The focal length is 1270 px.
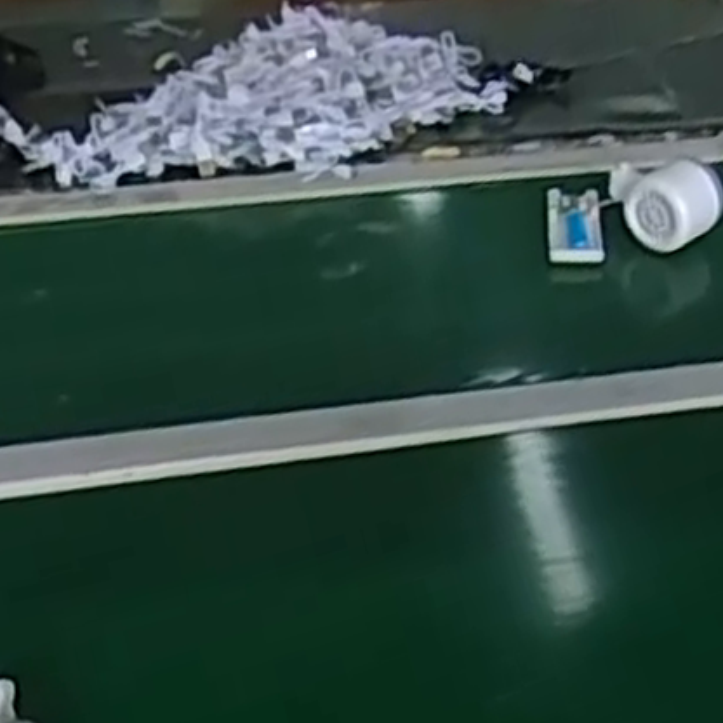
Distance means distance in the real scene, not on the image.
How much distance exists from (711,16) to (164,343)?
0.749 metres

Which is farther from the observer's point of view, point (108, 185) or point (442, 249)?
point (108, 185)

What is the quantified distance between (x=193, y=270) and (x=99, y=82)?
0.419 m

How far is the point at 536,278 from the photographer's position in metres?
0.931

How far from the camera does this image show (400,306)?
0.921 meters

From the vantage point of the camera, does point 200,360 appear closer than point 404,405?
No

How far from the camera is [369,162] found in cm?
106.1

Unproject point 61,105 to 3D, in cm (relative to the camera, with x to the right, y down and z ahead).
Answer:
(-25.9, -22.1, 116.2)

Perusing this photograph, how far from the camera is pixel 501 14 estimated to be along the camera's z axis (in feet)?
4.646

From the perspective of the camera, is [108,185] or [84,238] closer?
[84,238]

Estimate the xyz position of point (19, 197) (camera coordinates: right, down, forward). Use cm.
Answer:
(-26.9, -12.8, 105.2)

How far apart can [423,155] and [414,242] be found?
0.154 m

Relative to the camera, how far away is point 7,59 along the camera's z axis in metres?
1.280

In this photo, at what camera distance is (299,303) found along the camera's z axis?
92.1 centimetres

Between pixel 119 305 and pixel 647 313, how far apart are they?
1.291ft

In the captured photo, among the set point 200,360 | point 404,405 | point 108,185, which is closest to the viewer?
point 404,405

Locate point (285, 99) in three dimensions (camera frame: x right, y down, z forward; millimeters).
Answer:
(-61, -215, 1084)

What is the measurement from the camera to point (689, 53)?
126.1cm

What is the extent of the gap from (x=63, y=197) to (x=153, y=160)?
8.0 cm

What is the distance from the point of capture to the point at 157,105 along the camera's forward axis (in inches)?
42.95

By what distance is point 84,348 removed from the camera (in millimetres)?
915

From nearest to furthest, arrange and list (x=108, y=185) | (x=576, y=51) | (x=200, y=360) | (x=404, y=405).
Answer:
(x=404, y=405) < (x=200, y=360) < (x=108, y=185) < (x=576, y=51)

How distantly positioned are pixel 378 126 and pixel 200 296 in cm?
26.5
